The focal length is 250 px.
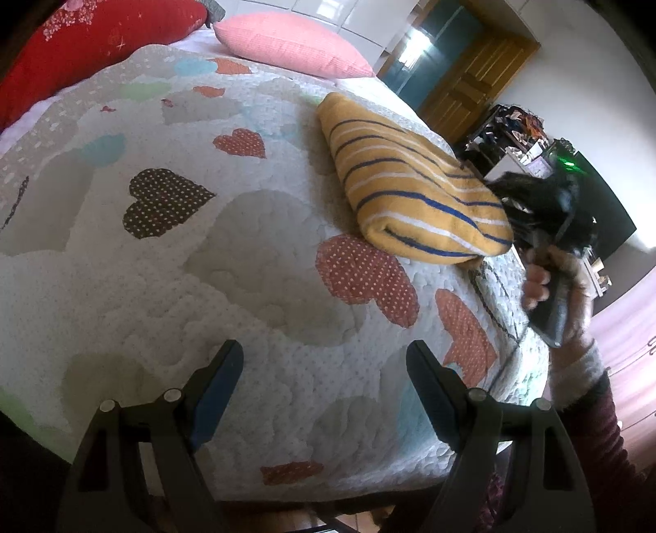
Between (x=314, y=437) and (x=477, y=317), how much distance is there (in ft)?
0.698

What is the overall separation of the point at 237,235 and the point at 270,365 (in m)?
0.088

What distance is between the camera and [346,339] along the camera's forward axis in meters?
0.154

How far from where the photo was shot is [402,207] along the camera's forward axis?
181 mm

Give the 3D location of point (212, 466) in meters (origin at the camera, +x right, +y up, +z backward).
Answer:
(-0.056, -0.096, -0.088)

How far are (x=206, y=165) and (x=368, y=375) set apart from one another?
21.0 centimetres

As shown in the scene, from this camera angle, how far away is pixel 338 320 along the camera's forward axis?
15.8 cm

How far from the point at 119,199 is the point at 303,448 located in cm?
20.5

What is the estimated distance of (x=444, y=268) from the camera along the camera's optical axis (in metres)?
0.253

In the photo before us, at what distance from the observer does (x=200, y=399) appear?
0.067 m

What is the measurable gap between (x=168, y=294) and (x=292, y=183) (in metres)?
0.147

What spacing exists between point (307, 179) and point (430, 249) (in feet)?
0.433

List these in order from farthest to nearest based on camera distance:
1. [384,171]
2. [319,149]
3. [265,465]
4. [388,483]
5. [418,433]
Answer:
[319,149], [384,171], [418,433], [388,483], [265,465]

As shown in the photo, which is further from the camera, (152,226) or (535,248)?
(535,248)

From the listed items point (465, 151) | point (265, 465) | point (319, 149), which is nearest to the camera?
point (265, 465)

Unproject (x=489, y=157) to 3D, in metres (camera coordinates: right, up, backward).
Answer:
(1.434, 1.009, -1.670)

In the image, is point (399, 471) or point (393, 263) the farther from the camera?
point (393, 263)

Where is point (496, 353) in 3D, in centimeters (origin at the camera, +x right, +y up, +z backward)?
(19.3, -9.0, -22.5)

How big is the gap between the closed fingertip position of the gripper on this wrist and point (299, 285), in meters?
0.043

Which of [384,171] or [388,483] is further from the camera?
[384,171]

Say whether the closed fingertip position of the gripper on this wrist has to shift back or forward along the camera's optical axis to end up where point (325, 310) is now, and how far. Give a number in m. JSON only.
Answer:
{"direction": "forward", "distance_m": 0.028}

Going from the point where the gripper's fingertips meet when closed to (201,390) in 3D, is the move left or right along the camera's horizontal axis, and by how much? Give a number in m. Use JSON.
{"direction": "left", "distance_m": 0.041}

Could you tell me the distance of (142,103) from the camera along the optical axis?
0.652 feet

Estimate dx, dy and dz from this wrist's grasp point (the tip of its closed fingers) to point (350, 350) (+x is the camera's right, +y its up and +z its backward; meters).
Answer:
(0.016, -0.013, -0.021)

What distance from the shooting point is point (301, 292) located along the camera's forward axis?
158 millimetres

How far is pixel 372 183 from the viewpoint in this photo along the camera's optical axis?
18.9cm

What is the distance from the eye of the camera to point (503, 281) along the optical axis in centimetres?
31.5
